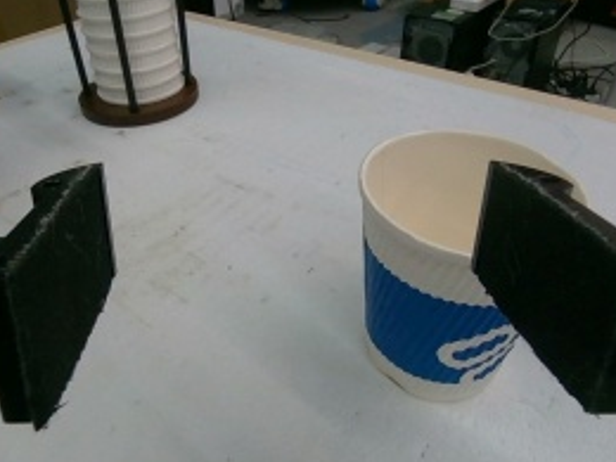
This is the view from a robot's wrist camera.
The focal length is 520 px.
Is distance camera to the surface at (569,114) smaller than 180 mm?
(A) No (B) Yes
A
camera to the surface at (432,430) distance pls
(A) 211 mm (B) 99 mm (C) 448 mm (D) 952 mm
A
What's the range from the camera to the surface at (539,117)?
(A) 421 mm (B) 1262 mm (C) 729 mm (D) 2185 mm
A
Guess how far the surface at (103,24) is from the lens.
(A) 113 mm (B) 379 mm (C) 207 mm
B
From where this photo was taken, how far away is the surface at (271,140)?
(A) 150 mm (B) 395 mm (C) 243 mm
B
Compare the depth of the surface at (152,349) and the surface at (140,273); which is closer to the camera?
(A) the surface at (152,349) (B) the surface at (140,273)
A
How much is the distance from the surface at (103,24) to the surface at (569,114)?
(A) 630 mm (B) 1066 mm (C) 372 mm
C
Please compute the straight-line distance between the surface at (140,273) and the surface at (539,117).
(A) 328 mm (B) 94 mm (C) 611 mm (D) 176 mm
A
